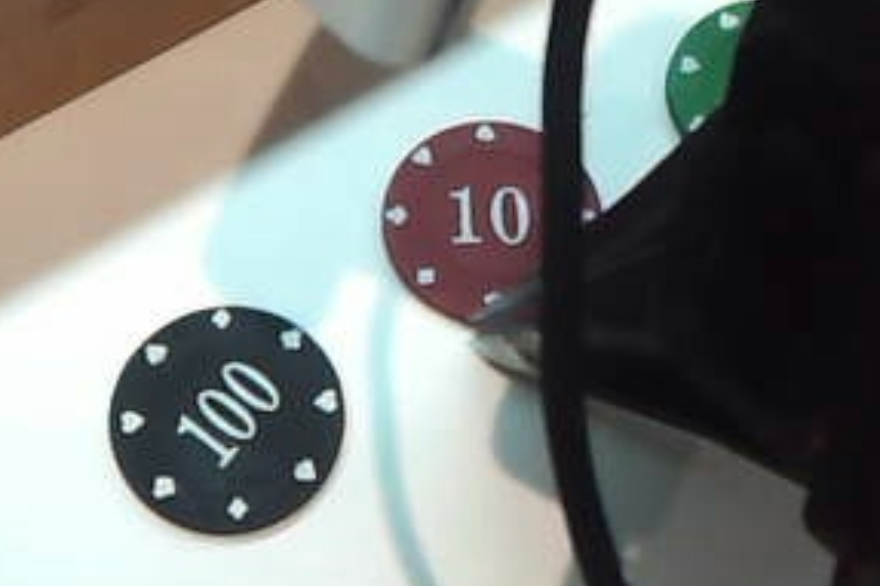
Question: Estimate the black chip near (x=231, y=397)'s real width, not how big it looks in the image.
Answer: around 4 cm

